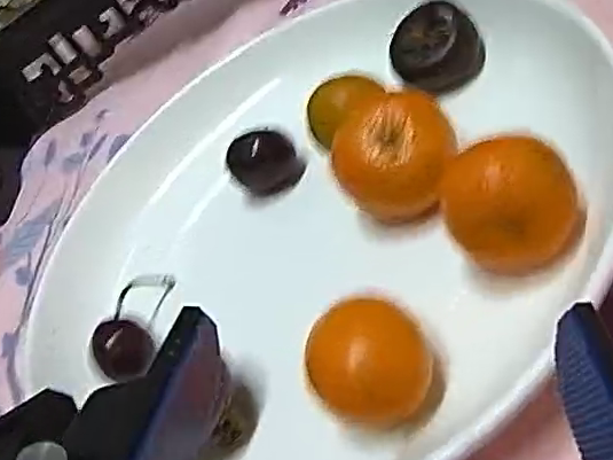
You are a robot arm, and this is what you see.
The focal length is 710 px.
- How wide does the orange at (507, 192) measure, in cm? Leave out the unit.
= 3.9
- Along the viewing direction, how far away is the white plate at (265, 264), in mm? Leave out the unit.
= 275
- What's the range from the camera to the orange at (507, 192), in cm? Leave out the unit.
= 19.6
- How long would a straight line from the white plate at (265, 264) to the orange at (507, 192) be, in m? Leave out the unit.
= 0.120
